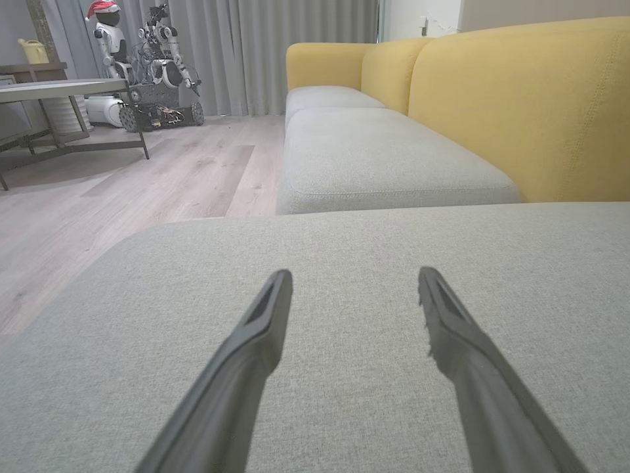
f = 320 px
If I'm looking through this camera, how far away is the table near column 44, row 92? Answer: approx. 169.1 cm
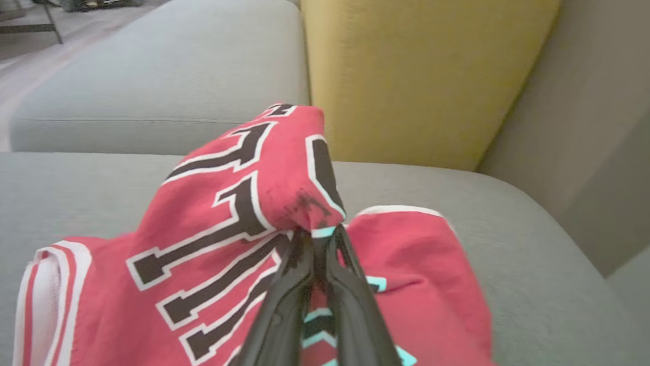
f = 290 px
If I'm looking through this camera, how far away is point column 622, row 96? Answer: approx. 33.8 cm
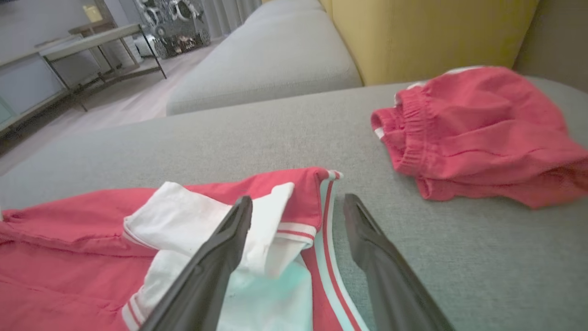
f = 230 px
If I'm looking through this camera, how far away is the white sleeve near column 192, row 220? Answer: approx. 17.8 cm
